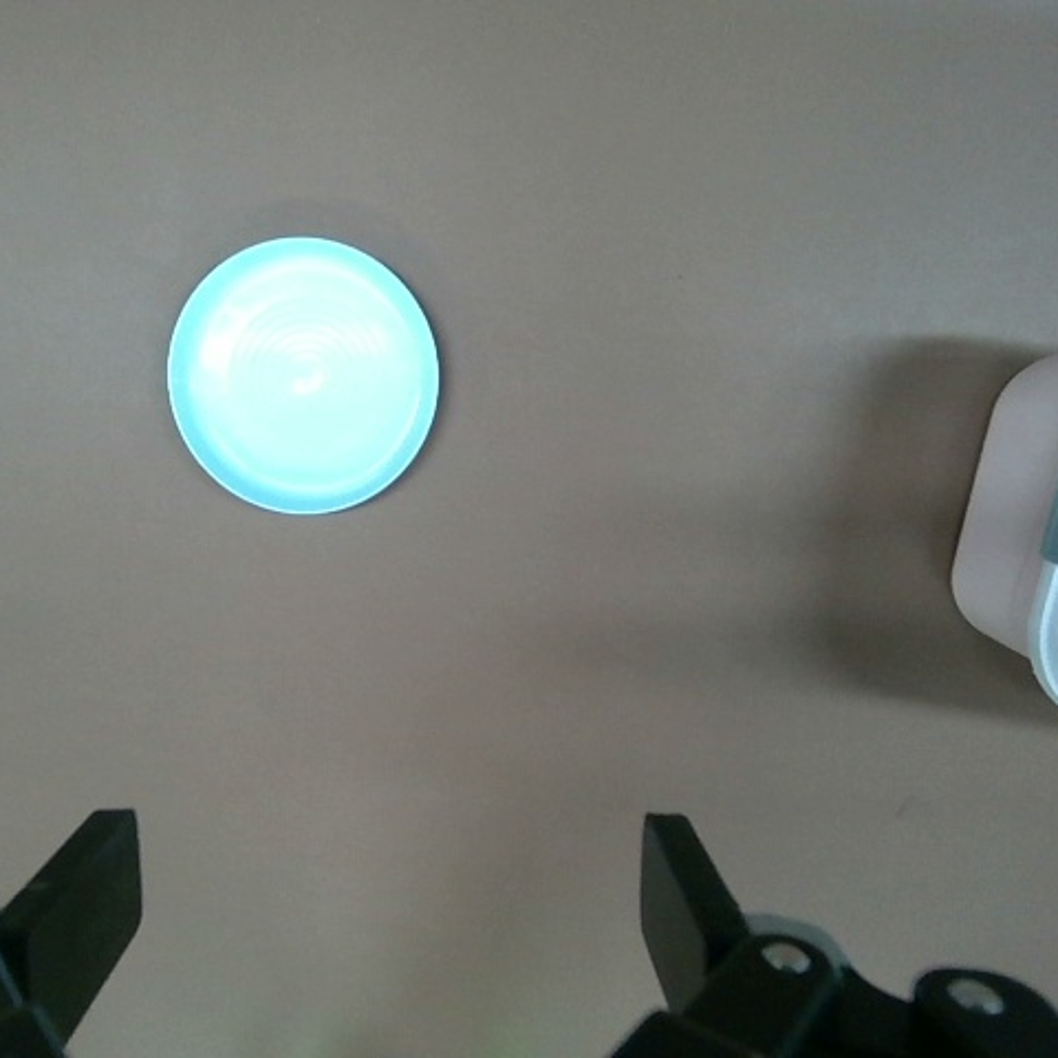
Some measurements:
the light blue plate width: 7.2 inches.
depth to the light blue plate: 23.1 inches.
